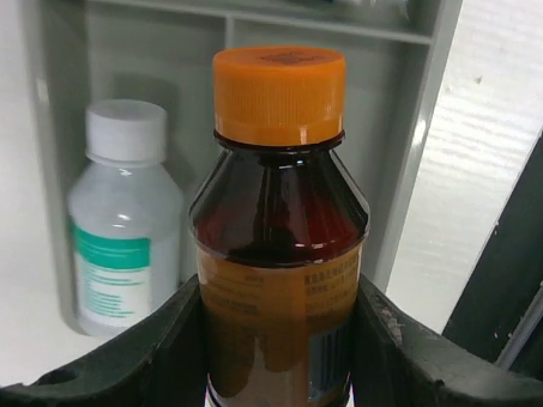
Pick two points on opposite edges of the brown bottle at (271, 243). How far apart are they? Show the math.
Real size ≈ 3.6 cm
Endpoints: (198, 243), (361, 243)
Apparent size = 361 - 198 = 163 px
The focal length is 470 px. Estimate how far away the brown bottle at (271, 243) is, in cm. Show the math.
Distance = focal length * real size / apparent size = 470 * 3.6 / 163 = 10.4 cm
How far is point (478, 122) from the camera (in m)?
0.191
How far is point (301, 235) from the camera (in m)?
0.097
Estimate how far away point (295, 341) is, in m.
0.107
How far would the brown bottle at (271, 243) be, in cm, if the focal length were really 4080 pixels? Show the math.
Distance = focal length * real size / apparent size = 4080 * 3.6 / 163 = 90.1 cm
